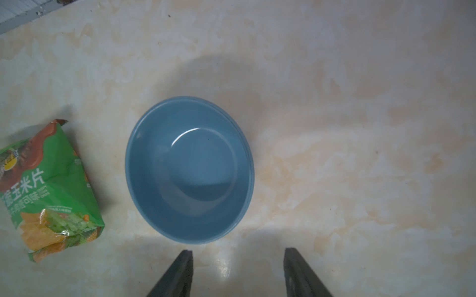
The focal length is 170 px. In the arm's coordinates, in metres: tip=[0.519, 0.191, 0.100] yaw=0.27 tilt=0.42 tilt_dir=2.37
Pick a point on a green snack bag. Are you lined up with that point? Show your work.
Green snack bag: pixel (45, 187)
Spot straight below the gripper: (253, 198)
Offset right in the image: about -0.217 m
Offset up in the image: about 0.010 m
Image right, in the arm's axes = (cos(yaw), sin(yaw)) = (cos(0.27), sin(0.27)) = (0.964, 0.267)
Image up, in the arm's axes = (-sin(yaw), cos(yaw)) = (-0.267, 0.964)
Move = offset right * image right + offset up * image up = -0.217 * (0.964, 0.267) + 0.010 * (-0.267, 0.964) = (-0.212, -0.048) m
Target = tip + move = (0.519, 0.191) + (-0.212, -0.048) = (0.307, 0.143) m
Distance to move = sqrt((-0.212)^2 + (-0.048)^2) = 0.217 m
Lined up (within 0.02 m)? 0.217 >= 0.02, so no
